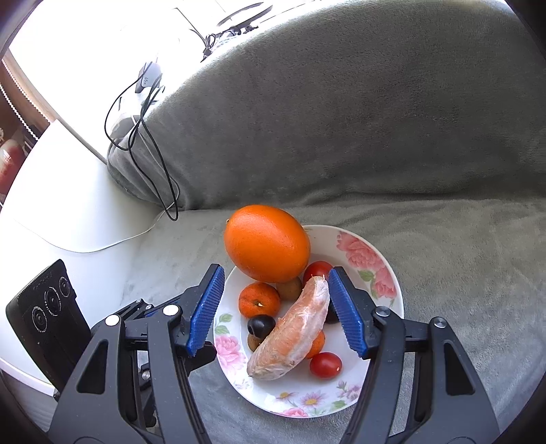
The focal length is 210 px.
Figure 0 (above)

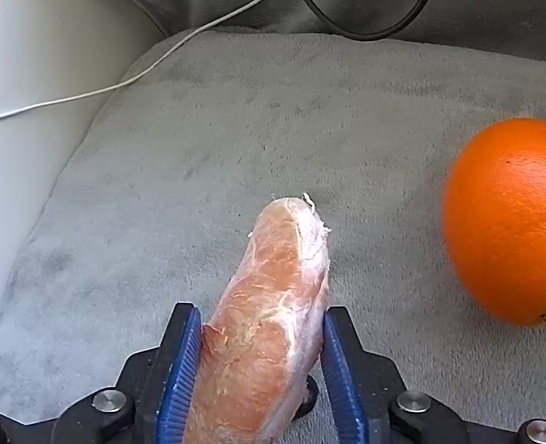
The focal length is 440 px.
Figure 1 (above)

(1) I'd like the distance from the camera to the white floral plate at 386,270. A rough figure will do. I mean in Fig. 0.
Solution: Estimated at 6 in.
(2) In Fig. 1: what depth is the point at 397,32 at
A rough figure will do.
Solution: Roughly 10 in from the viewpoint.
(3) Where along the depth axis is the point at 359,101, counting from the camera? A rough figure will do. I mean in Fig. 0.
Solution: 5 in or so.
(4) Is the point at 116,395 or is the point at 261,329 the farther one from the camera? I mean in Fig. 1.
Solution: Farther: the point at 261,329
